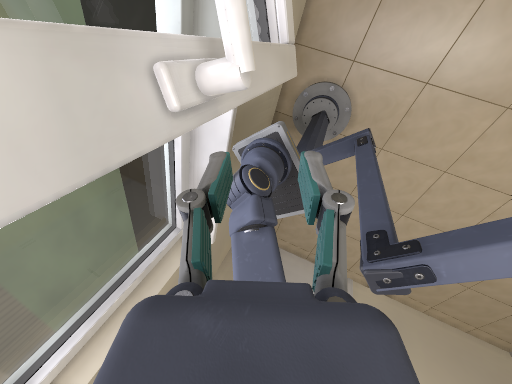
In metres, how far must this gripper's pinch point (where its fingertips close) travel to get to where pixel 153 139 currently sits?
0.072

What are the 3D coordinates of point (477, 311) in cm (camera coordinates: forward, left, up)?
(175.3, -189.3, -102.2)

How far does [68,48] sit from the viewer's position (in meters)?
0.084

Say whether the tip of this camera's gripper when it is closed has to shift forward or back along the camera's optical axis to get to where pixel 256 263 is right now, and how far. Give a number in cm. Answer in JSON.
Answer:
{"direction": "forward", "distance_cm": 18.3}

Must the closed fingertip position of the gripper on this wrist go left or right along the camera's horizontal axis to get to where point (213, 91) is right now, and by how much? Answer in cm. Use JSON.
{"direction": "left", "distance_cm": 3.5}

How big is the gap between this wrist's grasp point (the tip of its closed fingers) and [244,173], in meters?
0.260

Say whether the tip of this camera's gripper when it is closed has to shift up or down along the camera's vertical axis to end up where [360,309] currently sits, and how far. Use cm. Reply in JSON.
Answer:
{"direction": "down", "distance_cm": 3.9}

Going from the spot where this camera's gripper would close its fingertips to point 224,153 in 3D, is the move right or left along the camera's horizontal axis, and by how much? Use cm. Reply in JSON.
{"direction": "left", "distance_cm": 2.7}

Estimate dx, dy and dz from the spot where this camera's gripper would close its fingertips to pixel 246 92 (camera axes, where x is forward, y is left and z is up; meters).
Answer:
(0.099, 0.017, 0.104)

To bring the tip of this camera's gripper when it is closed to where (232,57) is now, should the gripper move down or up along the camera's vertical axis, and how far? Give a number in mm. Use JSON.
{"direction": "up", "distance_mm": 72}

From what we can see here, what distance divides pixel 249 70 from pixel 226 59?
0.016 metres

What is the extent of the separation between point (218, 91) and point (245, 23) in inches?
1.63

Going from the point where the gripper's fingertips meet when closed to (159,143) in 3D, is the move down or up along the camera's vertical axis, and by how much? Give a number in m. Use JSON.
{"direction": "up", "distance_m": 0.021}

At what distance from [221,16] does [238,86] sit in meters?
0.036

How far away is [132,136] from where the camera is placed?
111mm

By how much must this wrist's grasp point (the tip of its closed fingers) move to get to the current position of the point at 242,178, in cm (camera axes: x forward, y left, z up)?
(25.5, 3.2, 1.6)

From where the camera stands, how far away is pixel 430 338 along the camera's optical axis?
71.17 inches

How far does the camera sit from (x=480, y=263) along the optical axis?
0.144 meters

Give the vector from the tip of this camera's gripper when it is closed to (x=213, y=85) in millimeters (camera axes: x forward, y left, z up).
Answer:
(1, 34, 62)

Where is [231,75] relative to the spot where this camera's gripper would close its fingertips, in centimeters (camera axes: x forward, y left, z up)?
(-0.7, 2.1, 6.4)
